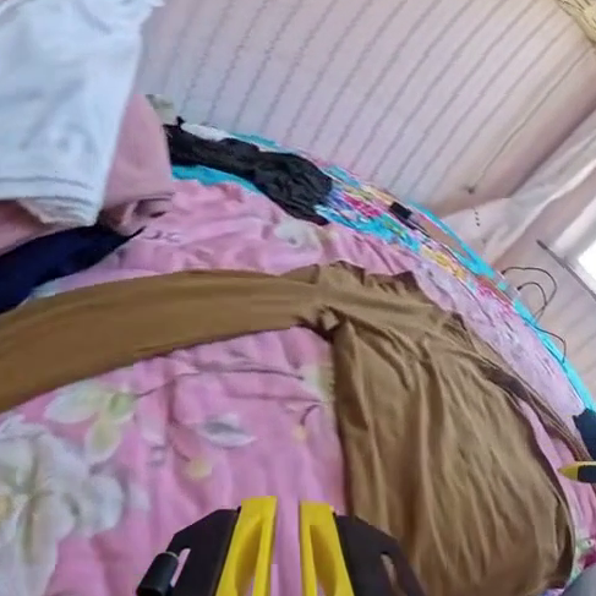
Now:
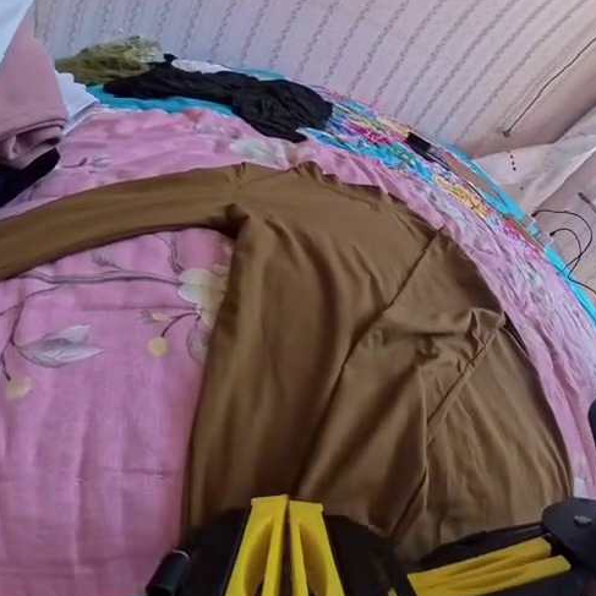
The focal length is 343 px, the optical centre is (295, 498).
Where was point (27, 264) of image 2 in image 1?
[169, 347]
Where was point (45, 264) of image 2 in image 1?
[184, 349]
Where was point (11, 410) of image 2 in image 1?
[199, 489]
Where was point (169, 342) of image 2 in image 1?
[308, 430]
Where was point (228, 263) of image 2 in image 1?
[330, 360]
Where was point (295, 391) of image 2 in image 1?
[399, 469]
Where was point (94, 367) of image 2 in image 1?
[261, 453]
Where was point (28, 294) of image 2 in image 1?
[176, 375]
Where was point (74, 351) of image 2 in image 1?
[236, 436]
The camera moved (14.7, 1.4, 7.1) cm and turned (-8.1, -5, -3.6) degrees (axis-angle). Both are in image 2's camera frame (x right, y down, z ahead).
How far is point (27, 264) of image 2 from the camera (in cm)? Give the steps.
Same point in image 1: (169, 347)
Lens distortion: too large to triangulate
Depth ≈ 20.4 cm
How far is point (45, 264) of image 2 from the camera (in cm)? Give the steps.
Same point in image 1: (184, 349)
Lens distortion: too large to triangulate
Depth ≈ 21.4 cm
